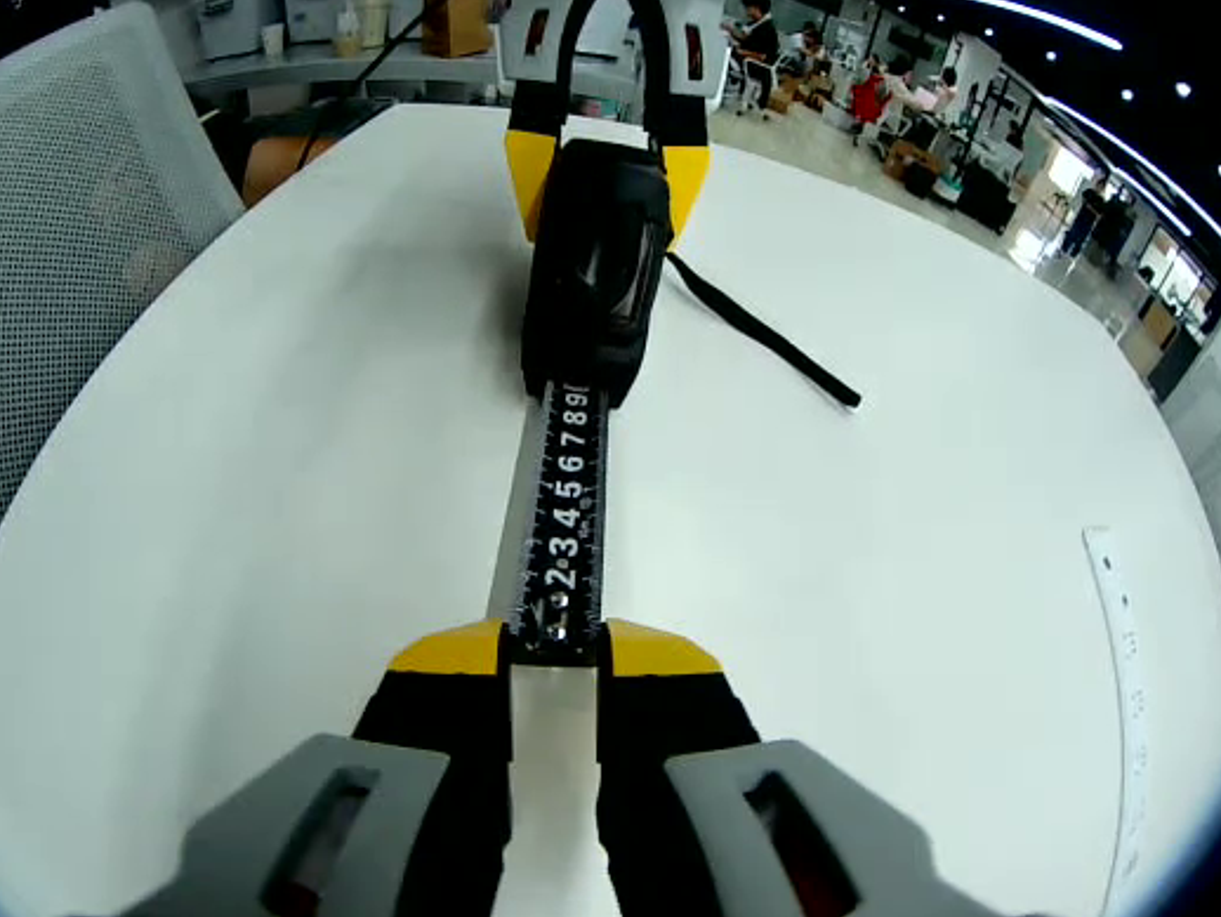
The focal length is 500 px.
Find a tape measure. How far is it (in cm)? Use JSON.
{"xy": [557, 609], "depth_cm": 12.3}
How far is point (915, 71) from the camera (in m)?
3.747
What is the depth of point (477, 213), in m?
0.300
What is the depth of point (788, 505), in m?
0.180
